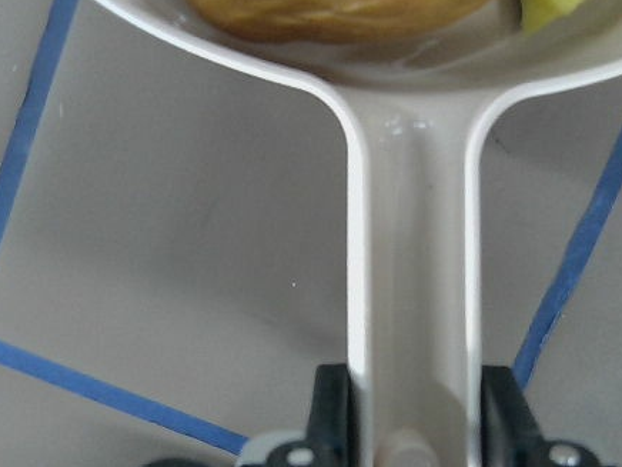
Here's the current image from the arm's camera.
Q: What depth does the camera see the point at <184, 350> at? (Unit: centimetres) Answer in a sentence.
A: I'd say 26.9 centimeters.
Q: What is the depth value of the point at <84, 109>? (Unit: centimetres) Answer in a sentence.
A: The point at <84, 109> sits about 26.1 centimeters away.
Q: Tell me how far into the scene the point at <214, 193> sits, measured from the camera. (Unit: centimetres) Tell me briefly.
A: Close to 26.2 centimeters.
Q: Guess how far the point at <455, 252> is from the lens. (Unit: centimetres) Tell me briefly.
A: Approximately 15.2 centimeters.
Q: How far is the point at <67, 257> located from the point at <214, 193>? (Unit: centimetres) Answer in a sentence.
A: That's roughly 6.2 centimeters.
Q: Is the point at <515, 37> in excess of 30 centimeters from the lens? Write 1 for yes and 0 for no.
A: 0
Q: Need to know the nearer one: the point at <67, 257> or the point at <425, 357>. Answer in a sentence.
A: The point at <425, 357> is nearer.
